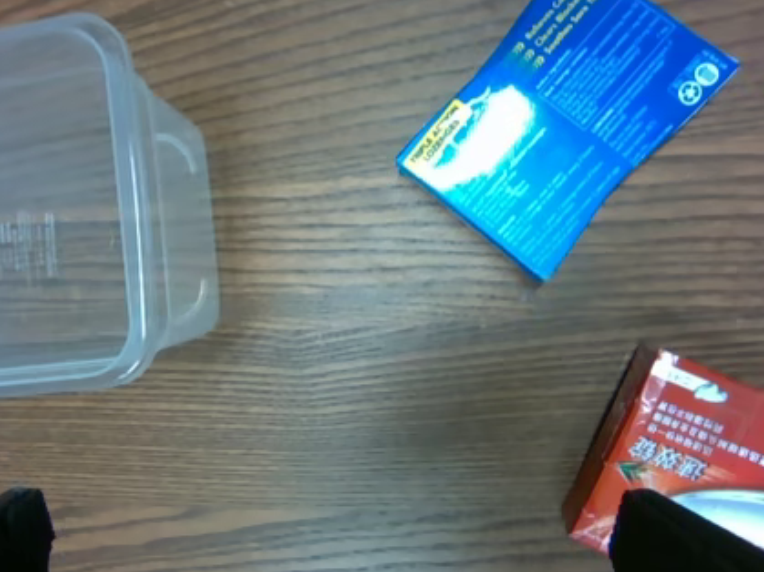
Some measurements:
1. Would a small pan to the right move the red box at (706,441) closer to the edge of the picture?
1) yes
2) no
2) no
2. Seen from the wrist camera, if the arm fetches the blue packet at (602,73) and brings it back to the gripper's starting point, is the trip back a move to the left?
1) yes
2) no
1) yes
